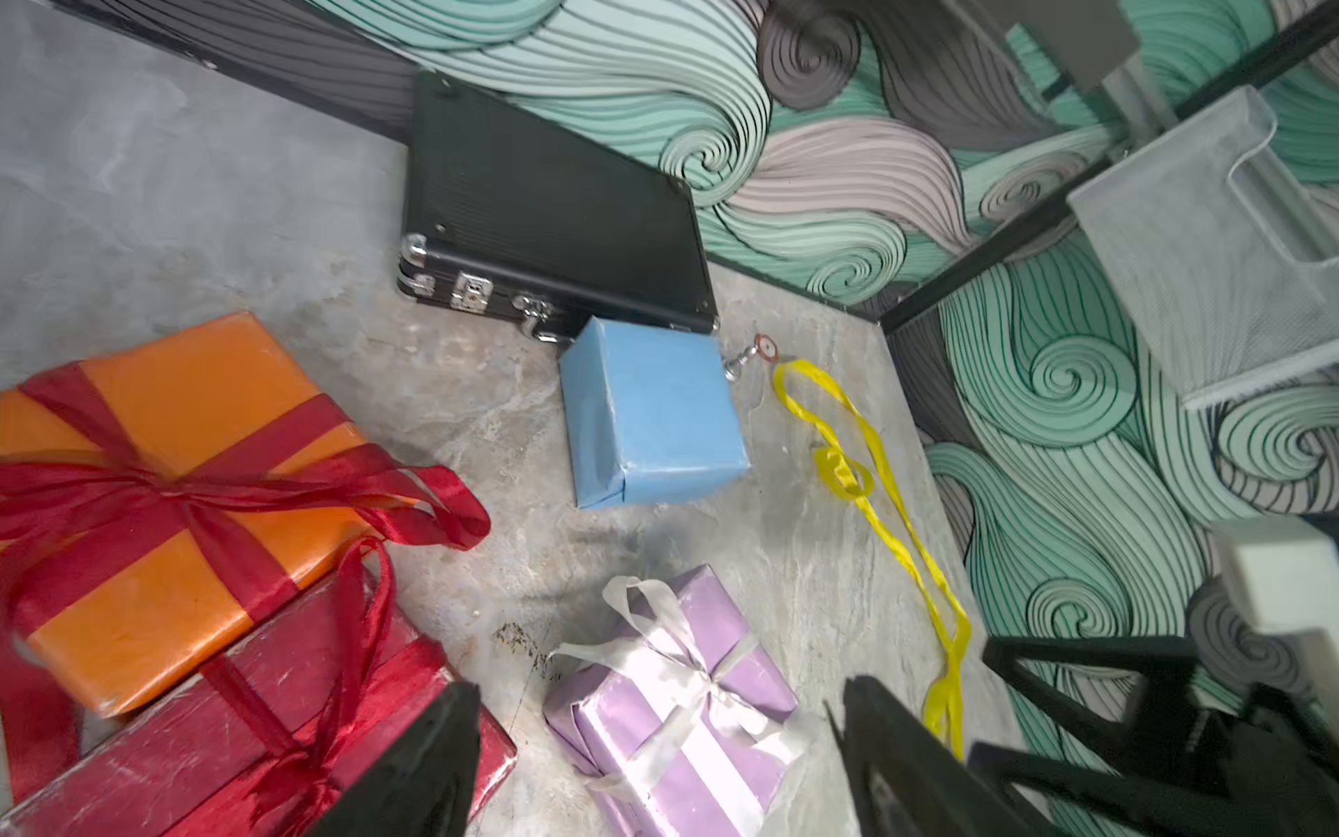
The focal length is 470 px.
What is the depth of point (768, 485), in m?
0.53
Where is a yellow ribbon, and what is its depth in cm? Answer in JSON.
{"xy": [848, 478], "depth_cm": 60.8}
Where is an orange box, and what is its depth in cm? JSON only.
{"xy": [206, 388], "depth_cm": 23.5}
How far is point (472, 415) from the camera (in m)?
0.38
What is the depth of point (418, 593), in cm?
31.7
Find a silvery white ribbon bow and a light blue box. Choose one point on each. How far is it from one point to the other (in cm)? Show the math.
Silvery white ribbon bow: at (662, 664), depth ~ 30.1 cm
Light blue box: at (653, 420), depth ~ 37.5 cm
Offset across the image ~ 14.8 cm
Depth offset = 37.5 - 30.1 = 7.4 cm
Distance = sqrt(offset across the image**2 + depth offset**2) = sqrt(14.8**2 + 7.4**2) = 16.5 cm
